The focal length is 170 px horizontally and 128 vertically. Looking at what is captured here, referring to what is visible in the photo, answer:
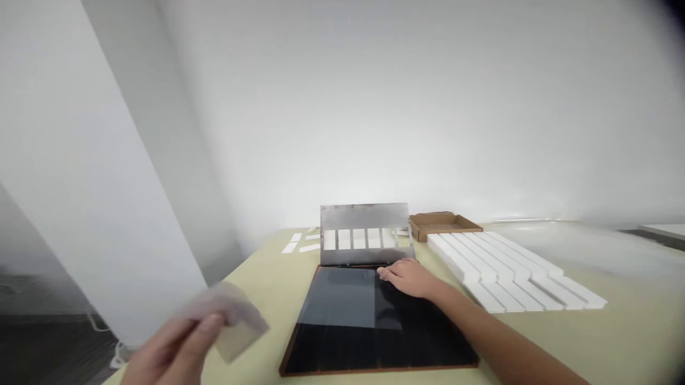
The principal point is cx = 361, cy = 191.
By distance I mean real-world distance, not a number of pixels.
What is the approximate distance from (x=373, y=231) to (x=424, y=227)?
0.362 m

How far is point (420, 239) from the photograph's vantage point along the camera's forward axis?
665 mm

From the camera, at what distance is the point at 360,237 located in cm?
53.3

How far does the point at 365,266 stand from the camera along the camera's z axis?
503mm

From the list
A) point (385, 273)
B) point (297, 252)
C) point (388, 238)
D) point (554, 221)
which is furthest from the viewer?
point (554, 221)

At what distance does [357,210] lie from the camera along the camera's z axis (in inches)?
21.57

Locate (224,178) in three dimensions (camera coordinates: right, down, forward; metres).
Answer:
(-0.571, -0.071, 0.707)

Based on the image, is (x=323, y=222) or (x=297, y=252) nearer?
(x=323, y=222)

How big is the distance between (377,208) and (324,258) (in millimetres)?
261

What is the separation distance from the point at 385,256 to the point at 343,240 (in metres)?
0.144

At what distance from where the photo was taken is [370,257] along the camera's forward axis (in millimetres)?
515

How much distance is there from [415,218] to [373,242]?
33.4 centimetres

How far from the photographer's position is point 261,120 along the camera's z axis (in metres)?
0.806

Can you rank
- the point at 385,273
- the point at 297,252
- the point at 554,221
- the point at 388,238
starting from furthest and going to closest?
the point at 554,221
the point at 297,252
the point at 388,238
the point at 385,273

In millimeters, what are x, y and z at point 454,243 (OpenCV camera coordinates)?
(316, 231, 570)

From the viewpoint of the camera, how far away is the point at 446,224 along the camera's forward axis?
2.708 feet

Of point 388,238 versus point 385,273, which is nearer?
point 385,273

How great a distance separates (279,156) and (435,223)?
2.949 feet

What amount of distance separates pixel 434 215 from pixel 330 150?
0.806 meters

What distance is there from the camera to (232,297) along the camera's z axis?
0.591ft

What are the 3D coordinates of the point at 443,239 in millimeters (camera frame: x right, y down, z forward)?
(294, 224, 601)

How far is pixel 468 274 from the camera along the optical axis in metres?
0.429

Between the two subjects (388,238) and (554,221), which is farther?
(554,221)
